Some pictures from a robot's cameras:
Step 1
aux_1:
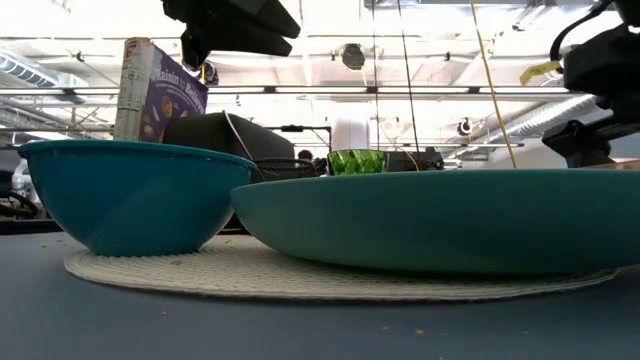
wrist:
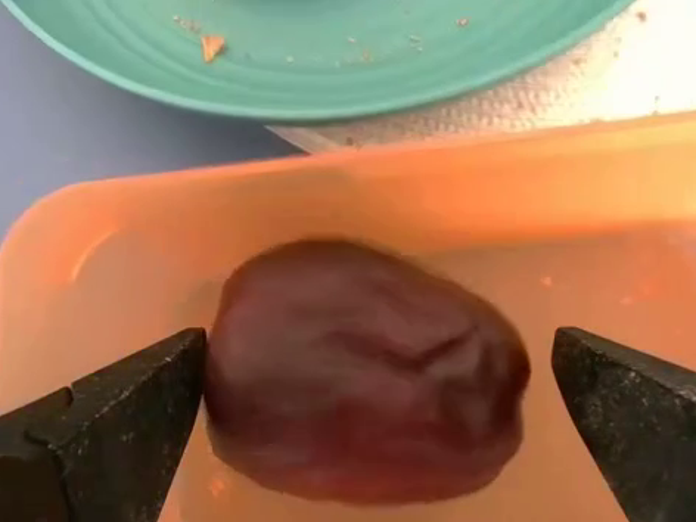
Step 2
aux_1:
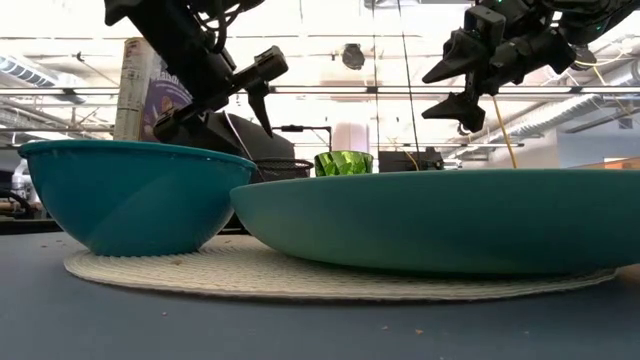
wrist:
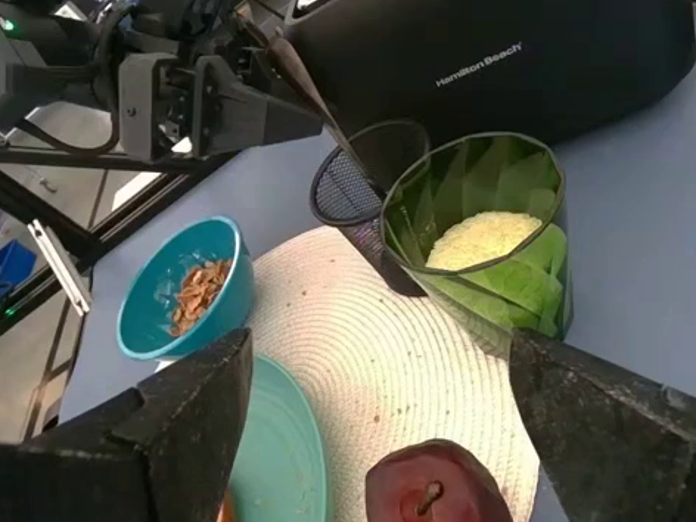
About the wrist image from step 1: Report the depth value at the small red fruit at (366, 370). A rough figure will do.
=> 4 inches.
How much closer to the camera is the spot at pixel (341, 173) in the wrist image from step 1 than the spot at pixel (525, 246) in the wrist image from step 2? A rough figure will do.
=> 5 inches.
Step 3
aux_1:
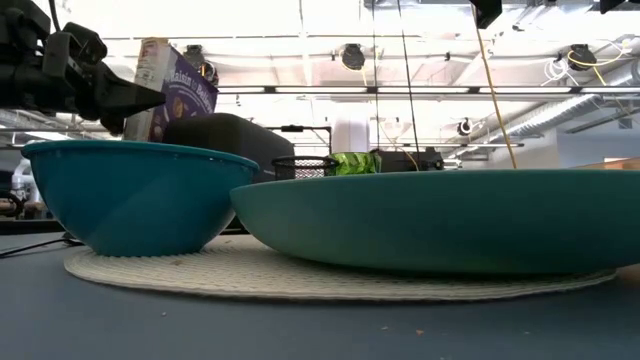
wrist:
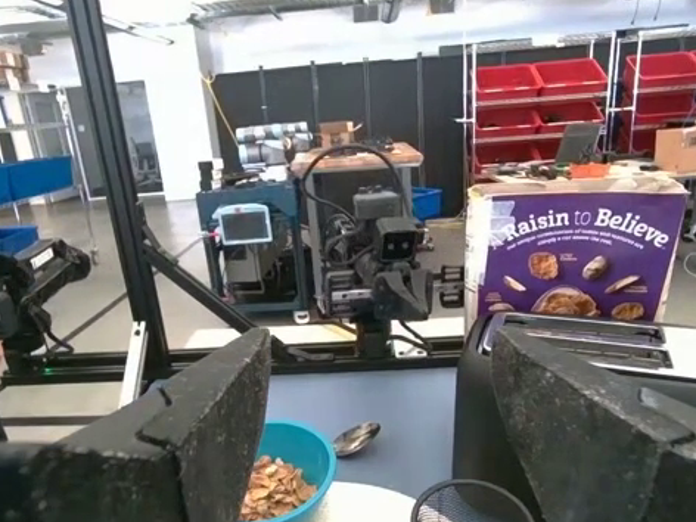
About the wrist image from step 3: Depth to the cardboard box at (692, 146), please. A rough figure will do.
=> 111 inches.
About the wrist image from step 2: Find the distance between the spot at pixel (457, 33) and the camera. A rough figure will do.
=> 12 inches.
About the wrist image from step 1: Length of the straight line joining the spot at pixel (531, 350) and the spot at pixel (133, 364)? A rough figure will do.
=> 4 inches.
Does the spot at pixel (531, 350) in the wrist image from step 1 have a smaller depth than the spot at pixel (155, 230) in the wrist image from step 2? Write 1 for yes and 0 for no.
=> 1
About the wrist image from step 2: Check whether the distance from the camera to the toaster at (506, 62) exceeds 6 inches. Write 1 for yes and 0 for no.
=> 1
